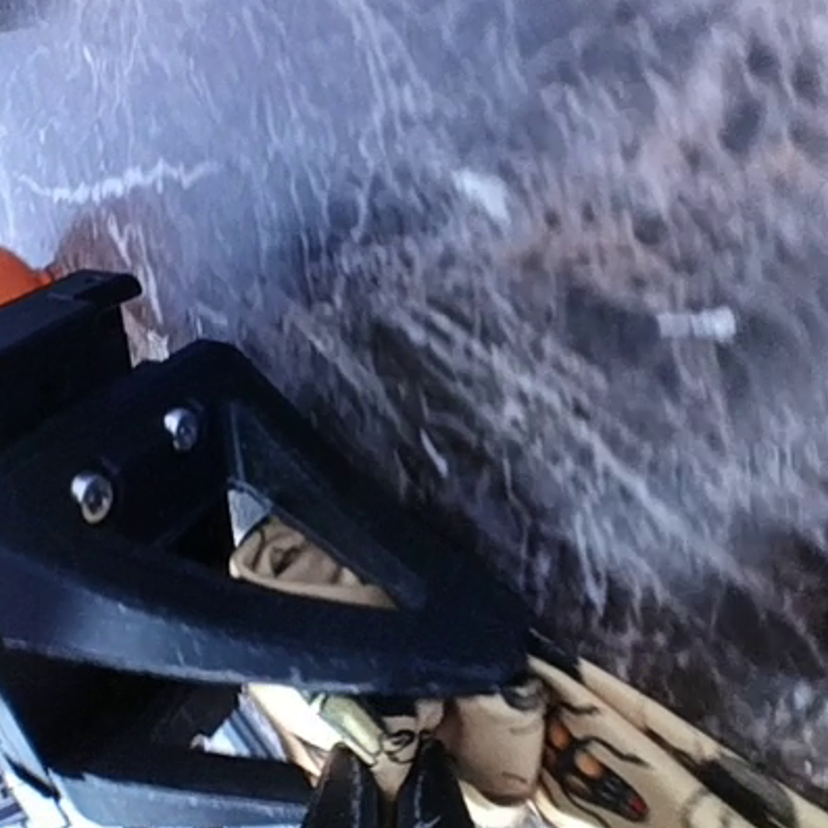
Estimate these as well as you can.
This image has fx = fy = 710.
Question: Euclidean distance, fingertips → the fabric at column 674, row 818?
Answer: About 41 millimeters.

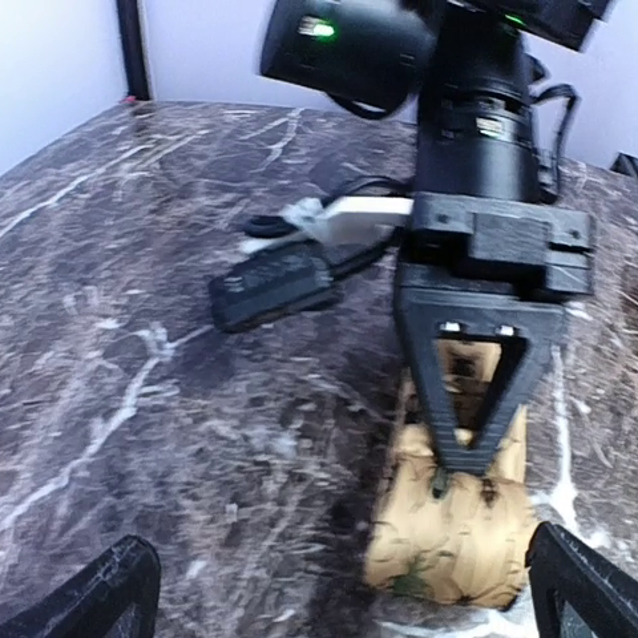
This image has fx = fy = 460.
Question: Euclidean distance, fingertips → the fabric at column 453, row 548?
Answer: About 55 millimeters.

